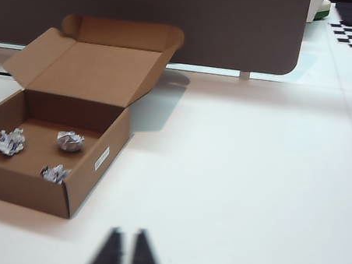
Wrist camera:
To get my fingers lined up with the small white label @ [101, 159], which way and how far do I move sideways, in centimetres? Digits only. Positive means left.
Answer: 8.6
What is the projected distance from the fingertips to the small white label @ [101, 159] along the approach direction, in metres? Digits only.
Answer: 0.323
